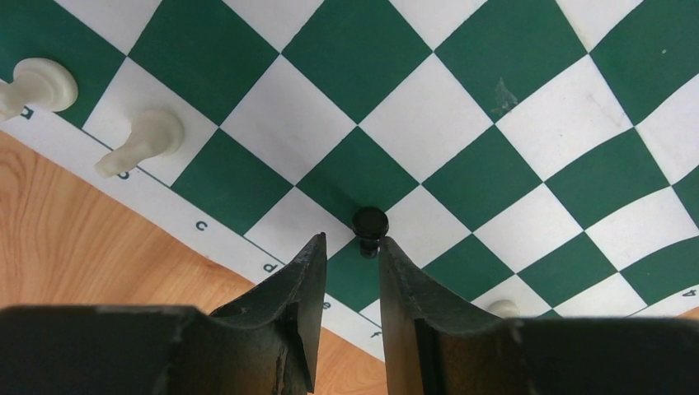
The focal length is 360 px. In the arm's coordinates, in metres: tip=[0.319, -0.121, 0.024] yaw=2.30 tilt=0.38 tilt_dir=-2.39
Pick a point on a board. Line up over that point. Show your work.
Board: pixel (491, 117)
Where the gripper would land: (352, 232)
Offset right in the picture ~ 0.052 m
Offset up in the picture ~ 0.051 m
Picture right, in the arm's axes = (cos(yaw), sin(yaw)) = (cos(2.30), sin(2.30)) = (-0.666, 0.746)
Picture up, in the arm's axes = (-sin(yaw), cos(yaw)) = (-0.746, -0.666)
Move = offset right * picture right + offset up * picture up = 0.052 * (-0.666, 0.746) + 0.051 * (-0.746, -0.666) = (-0.073, 0.005) m
Goal = tip + move = (0.319, -0.121) + (-0.073, 0.005) = (0.246, -0.116) m
Length of the move = sqrt((-0.073)**2 + 0.005**2) = 0.073 m
Lined up to begin with (within 0.02 m)? 0.073 >= 0.02, so no
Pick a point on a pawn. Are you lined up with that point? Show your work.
Pawn: pixel (42, 86)
Where the gripper would land: (352, 232)
Offset right in the picture ~ -0.108 m
Offset up in the picture ~ 0.061 m
Picture right, in the arm's axes = (cos(yaw), sin(yaw)) = (cos(2.30), sin(2.30)) = (-0.666, 0.746)
Picture up, in the arm's axes = (-sin(yaw), cos(yaw)) = (-0.746, -0.666)
Move = offset right * picture right + offset up * picture up = -0.108 * (-0.666, 0.746) + 0.061 * (-0.746, -0.666) = (0.026, -0.121) m
Goal = tip + move = (0.319, -0.121) + (0.026, -0.121) = (0.345, -0.242) m
Length of the move = sqrt(0.026**2 + (-0.121)**2) = 0.124 m
Lined up (within 0.02 m)? 0.124 >= 0.02, so no
